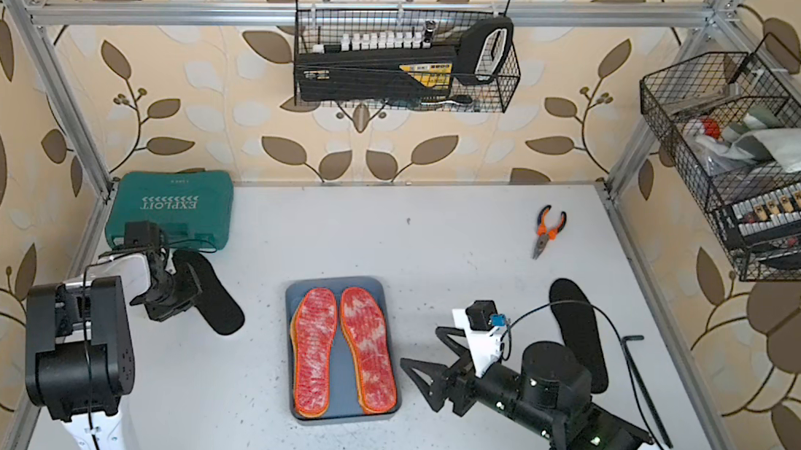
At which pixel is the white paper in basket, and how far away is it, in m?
(792, 148), 0.653 m
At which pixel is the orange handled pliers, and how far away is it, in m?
(544, 233), 1.128 m
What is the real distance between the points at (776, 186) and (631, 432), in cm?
41.1
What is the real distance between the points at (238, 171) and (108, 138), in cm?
28.8
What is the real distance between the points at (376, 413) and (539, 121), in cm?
68.7
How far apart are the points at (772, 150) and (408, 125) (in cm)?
61.9
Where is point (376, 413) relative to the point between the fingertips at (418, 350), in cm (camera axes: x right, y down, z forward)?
-4.8, 12.7, 11.7
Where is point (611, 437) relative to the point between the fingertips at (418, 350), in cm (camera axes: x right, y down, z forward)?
18.1, 5.8, -17.8
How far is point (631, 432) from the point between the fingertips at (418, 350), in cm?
27.5
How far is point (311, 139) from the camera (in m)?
1.165
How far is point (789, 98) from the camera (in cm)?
76.0
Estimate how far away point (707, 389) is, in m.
0.973
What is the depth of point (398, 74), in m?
0.843
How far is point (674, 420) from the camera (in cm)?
88.7
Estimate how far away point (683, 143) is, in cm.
76.5
